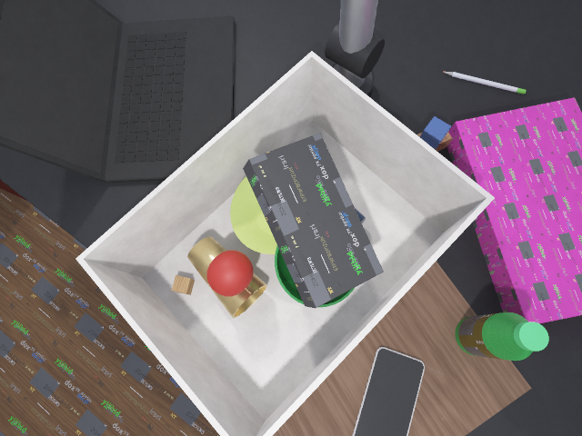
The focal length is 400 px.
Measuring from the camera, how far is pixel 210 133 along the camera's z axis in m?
0.692

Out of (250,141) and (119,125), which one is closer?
(250,141)

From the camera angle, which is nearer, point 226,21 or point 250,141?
point 250,141

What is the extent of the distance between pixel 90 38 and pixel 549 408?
3.030ft

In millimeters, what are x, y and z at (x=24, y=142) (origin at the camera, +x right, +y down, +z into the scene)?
(-380, -108, 570)

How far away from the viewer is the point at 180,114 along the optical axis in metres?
0.705

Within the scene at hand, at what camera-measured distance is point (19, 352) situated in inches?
53.23

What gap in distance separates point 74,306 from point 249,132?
1160 mm

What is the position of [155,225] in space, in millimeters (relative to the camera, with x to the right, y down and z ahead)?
(-186, 11, 549)

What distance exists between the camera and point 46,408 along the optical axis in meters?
1.297

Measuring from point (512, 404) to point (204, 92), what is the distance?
27.14 inches

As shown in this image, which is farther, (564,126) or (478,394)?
(564,126)

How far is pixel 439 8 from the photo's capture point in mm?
750

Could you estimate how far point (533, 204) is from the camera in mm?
576

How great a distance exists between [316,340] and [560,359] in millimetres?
348

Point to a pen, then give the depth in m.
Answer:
(486, 82), 0.692 m

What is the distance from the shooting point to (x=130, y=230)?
1.673 feet

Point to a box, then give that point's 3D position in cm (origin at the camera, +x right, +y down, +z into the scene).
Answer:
[528,204], at (34.2, -1.9, 57.7)

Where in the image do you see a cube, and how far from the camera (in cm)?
(435,132), 60.9 cm

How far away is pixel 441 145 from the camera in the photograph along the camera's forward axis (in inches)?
25.57

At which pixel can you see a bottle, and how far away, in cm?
[500, 336], 45.8 cm
